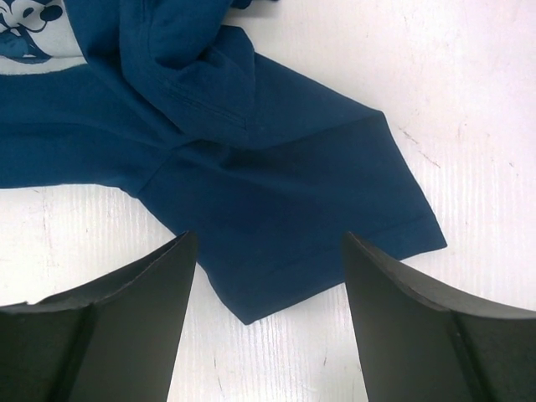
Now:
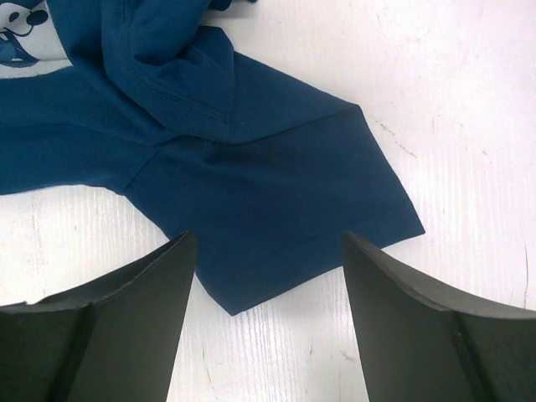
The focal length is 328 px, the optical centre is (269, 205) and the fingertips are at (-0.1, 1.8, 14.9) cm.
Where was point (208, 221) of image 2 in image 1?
[223, 228]
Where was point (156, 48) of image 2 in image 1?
[177, 51]
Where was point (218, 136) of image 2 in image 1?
[236, 142]
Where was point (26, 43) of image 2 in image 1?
[39, 40]
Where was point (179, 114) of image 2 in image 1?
[198, 119]
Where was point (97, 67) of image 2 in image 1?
[114, 67]
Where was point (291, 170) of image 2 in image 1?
[311, 178]
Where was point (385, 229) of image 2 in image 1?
[405, 241]
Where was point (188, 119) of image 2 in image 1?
[207, 124]
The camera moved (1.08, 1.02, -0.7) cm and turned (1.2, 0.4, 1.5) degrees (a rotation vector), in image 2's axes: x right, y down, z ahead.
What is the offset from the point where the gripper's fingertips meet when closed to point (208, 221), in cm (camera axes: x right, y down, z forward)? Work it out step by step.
In image 1: (223, 228)
Lens distortion: small
Without the rotation = (223, 228) rotated by (-1.2, -0.4, -1.5) degrees = (221, 236)
Parallax in y = 236 - 221 = 15 px
Pixels from centre = 236 - 205 = 31 px
Depth = (focal length * move down - pixels from centre * move ahead) / parallax = (328 * 1.02 - 31 * (-0.7)) / 15 = (334.56 - (-21.7)) / 15 = 356.26 / 15 = 23.8 cm
Right of the camera = (x - centre x) * depth / focal length = (208 - 269) * 23.8 / 328 = -4.4 cm
Down from the camera = (y - centre y) * depth / focal length = (221 - 205) * 23.8 / 328 = 1.2 cm
From the fingertips = (right, down, depth) - fingertips = (-4.4, 1.2, 23.8) - (-0.1, 1.8, 14.9) = (-4.3, -0.6, 8.9) cm
Would closing now pinch that exact spot? no
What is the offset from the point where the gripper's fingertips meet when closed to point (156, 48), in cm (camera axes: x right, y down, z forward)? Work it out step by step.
In image 1: (177, 51)
Lens distortion: small
Without the rotation = (177, 51) rotated by (-1.2, -0.4, -1.5) degrees = (172, 61)
Parallax in x = 172 - 156 = 16 px
Pixels from centre = 172 - 269 = -97 px
Depth = (focal length * move right - pixels from centre * move ahead) / parallax = (328 * 1.08 - (-97) * (-0.7)) / 16 = (354.24 - 67.9) / 16 = 286.34 / 16 = 17.9 cm
Right of the camera = (x - centre x) * depth / focal length = (156 - 269) * 17.9 / 328 = -6.2 cm
Down from the camera = (y - centre y) * depth / focal length = (48 - 205) * 17.9 / 328 = -8.6 cm
From the fingertips = (right, down, depth) - fingertips = (-6.2, -8.6, 17.9) - (-0.1, 1.8, 14.9) = (-6.1, -10.4, 3.0) cm
Would closing now pinch that exact spot? no
